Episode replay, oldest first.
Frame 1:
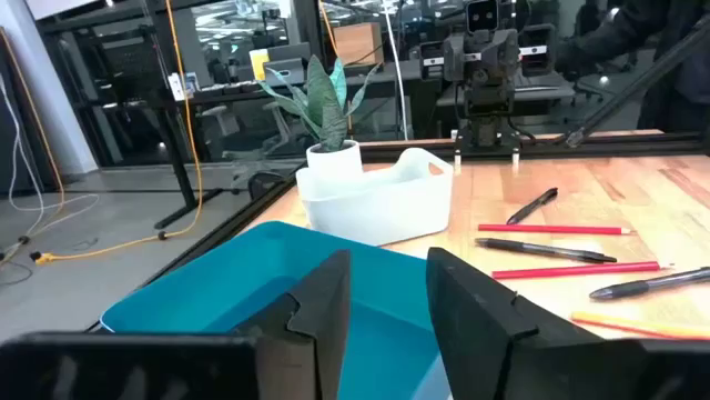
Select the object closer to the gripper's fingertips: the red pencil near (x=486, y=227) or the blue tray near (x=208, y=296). The blue tray.
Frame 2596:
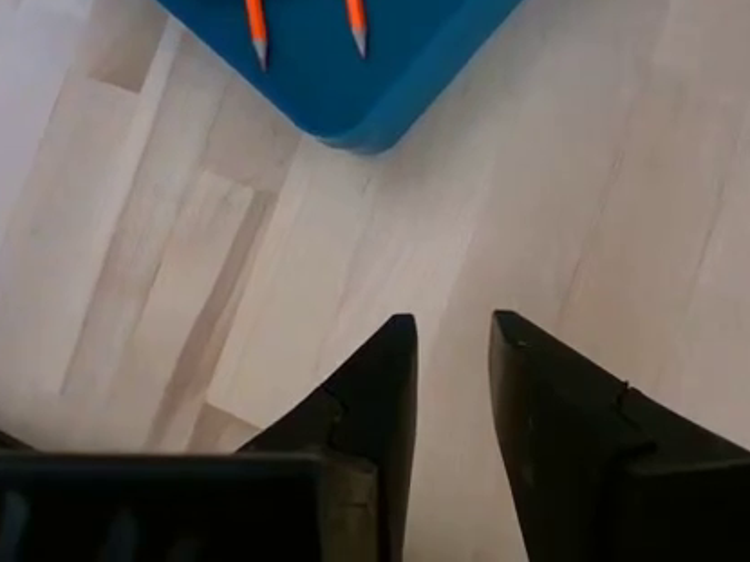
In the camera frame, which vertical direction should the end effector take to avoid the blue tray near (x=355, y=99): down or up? Down.
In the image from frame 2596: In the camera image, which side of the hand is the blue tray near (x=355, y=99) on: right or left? Left.
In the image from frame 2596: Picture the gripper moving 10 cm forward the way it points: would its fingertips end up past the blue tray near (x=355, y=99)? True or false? False.
